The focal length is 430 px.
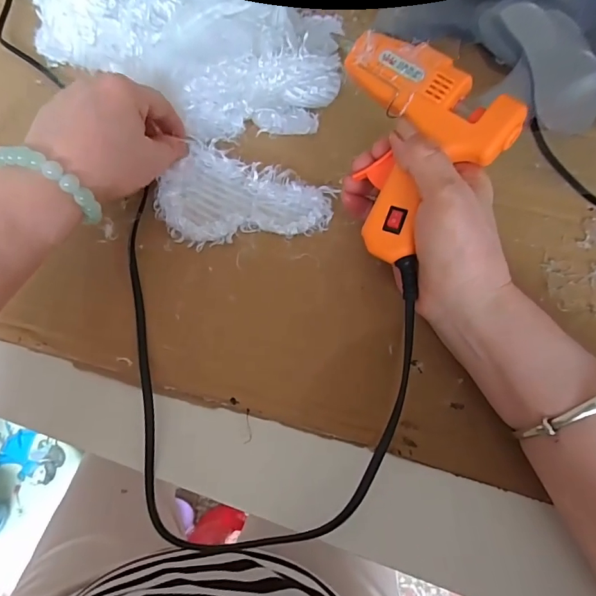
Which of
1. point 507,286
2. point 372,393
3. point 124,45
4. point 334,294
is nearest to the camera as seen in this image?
point 507,286

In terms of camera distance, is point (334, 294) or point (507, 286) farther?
point (334, 294)

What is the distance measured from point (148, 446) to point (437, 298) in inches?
7.23

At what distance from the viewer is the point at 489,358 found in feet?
0.764

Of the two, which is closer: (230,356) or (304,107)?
(230,356)

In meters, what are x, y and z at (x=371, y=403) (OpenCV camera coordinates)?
(0.044, 0.063, 0.259)

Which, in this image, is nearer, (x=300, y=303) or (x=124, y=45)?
(x=300, y=303)

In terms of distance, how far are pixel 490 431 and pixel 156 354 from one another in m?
0.206

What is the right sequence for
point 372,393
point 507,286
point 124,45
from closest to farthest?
point 507,286, point 372,393, point 124,45

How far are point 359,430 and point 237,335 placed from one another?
96 millimetres

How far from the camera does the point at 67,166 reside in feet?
0.763

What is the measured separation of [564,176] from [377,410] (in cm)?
23.9

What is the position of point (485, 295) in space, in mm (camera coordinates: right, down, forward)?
(99, -1, 228)

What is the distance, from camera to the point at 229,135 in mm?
344

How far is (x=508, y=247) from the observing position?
1.029 feet

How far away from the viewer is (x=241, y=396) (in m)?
0.264

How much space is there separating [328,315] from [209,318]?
0.078 m

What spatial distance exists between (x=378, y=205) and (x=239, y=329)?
0.386 feet

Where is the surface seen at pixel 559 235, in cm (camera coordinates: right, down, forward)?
(19.0, -4.5, 31.4)

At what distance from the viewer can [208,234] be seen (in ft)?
0.998

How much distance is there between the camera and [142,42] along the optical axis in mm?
323

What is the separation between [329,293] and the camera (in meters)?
0.289

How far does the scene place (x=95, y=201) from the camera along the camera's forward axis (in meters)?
0.244
